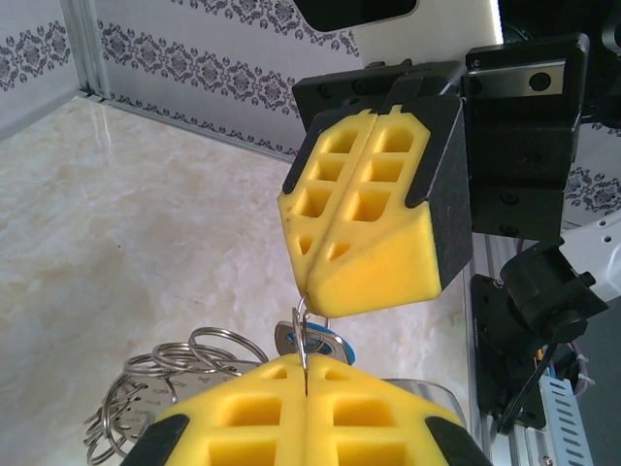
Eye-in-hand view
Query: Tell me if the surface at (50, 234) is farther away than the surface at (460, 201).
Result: Yes
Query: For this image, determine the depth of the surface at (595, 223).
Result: 35.7 cm
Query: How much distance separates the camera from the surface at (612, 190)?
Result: 63.3 cm
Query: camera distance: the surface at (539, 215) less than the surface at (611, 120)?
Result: Yes
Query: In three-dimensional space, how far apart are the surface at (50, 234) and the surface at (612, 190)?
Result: 84.8 cm
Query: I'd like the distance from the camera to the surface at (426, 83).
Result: 12.0 cm
